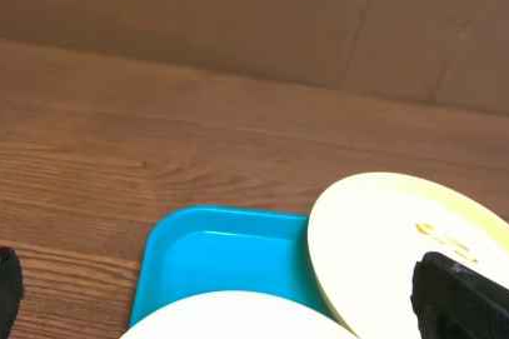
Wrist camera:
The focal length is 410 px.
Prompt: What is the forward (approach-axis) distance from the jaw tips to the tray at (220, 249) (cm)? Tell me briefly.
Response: Around 17.0 cm forward.

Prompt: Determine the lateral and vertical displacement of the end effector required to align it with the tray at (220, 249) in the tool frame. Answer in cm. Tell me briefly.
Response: Go 0.2 cm right and 15.2 cm down.

